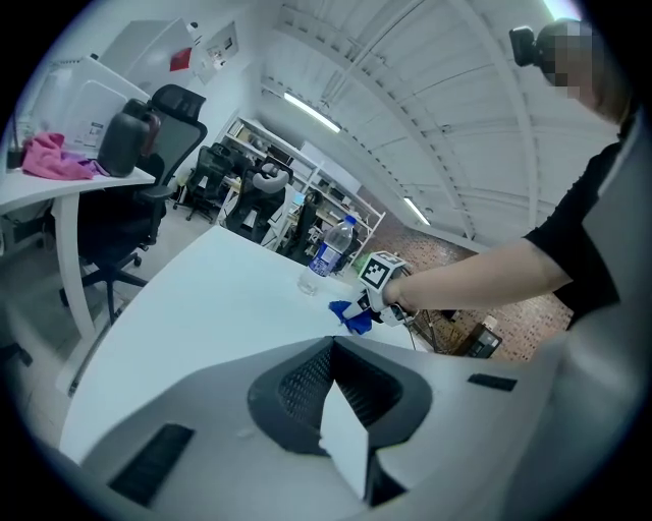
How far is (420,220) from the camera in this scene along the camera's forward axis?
14.808 feet

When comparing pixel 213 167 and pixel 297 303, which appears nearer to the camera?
pixel 297 303

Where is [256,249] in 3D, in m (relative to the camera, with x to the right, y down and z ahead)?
(-0.227, -0.021, 0.454)

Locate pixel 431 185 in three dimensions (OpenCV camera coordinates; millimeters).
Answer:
(2233, -1550, 2808)

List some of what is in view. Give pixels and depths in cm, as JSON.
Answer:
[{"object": "blue cloth", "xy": [354, 322], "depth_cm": 36.4}]

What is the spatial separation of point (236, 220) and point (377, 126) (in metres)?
2.823

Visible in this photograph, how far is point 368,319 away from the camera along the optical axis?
35.2 cm

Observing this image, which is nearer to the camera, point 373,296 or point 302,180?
point 373,296

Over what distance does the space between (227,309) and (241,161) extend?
292.3 centimetres

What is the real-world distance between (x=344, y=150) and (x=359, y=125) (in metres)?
0.955

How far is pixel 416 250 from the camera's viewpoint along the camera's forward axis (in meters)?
4.327

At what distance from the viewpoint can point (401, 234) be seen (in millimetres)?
4976

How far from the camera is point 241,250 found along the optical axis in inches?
15.25

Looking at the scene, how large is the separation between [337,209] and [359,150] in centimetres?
147.8

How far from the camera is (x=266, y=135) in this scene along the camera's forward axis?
267.8 cm

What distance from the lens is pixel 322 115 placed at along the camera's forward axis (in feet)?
6.781

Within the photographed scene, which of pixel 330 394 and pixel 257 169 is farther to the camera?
pixel 257 169

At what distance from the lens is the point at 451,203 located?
2507mm
